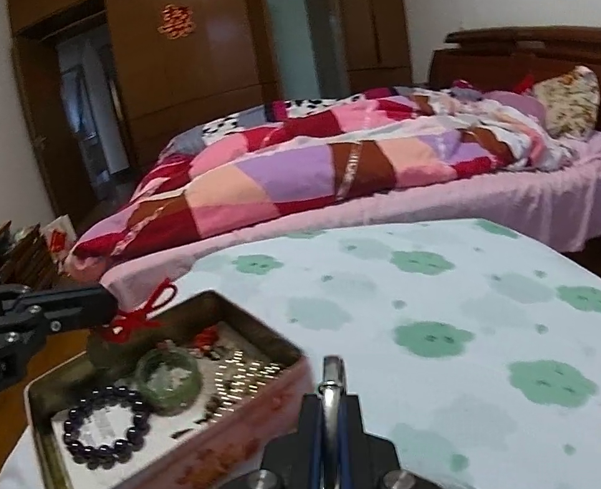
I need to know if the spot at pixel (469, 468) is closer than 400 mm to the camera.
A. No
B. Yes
B. Yes
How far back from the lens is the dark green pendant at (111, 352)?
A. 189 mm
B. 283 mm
A. 189 mm
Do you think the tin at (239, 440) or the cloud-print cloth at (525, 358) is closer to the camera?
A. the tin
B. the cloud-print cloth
A. the tin
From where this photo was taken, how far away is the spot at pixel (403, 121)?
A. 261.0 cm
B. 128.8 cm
B. 128.8 cm
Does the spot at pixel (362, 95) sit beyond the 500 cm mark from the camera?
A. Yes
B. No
B. No
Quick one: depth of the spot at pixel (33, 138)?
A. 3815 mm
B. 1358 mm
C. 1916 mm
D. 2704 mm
D. 2704 mm
